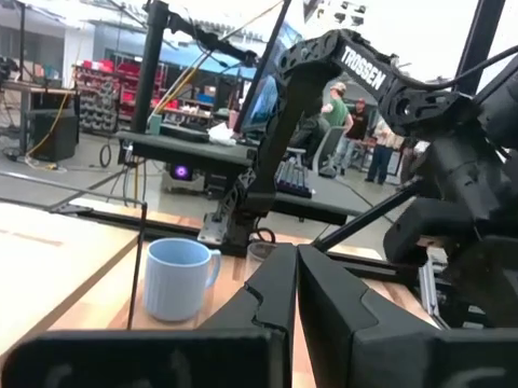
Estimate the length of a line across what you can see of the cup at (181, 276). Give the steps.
Physical size ≈ 11.0 cm
Opposite edges: (178, 320), (185, 240)
Apparent size = √((185 − 178)² + (320 − 240)²) = 80 px
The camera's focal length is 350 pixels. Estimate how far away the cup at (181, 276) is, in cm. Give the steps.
Distance = focal length × physical size / apparent size = 350 × 11.0 / 80 = 48.1 cm
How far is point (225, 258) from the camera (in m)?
0.678
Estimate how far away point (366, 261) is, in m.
0.766
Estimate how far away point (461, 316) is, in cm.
73.7
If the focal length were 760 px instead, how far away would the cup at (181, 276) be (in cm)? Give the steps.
Distance = focal length × physical size / apparent size = 760 × 11.0 / 80 = 104.5 cm
